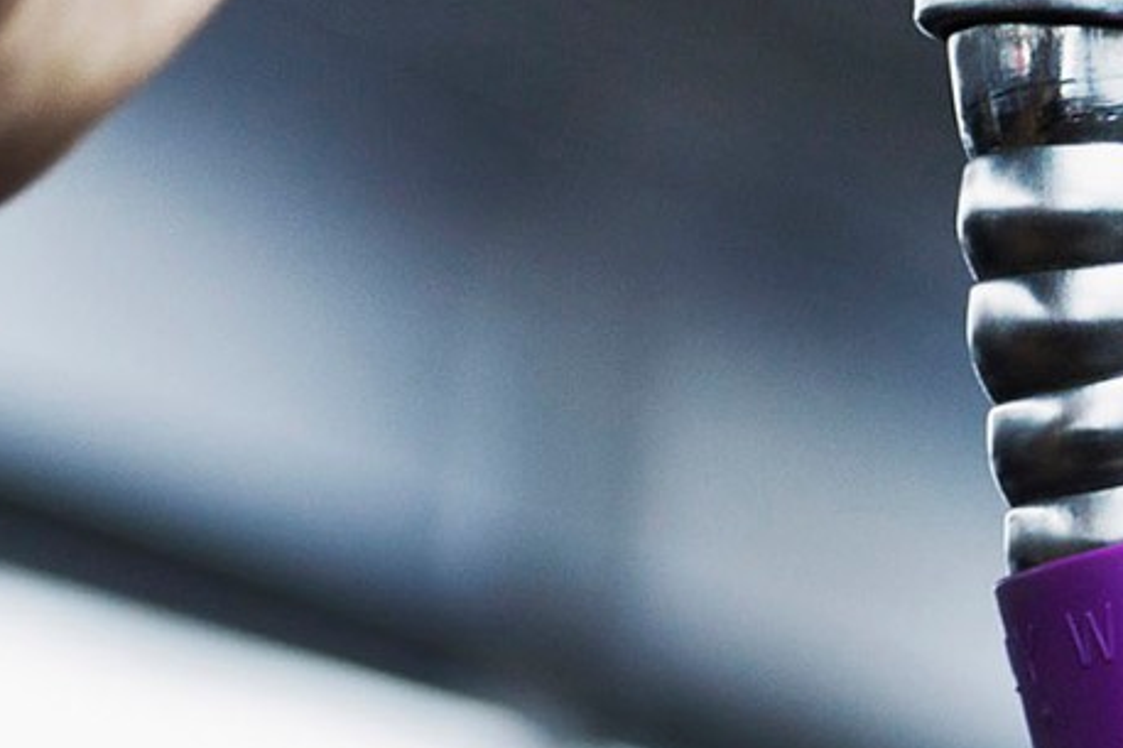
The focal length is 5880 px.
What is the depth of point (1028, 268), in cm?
77.1
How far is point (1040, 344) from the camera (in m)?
0.77
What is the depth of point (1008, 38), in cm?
77.0
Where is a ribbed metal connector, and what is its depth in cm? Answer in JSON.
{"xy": [1097, 283], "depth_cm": 77.0}
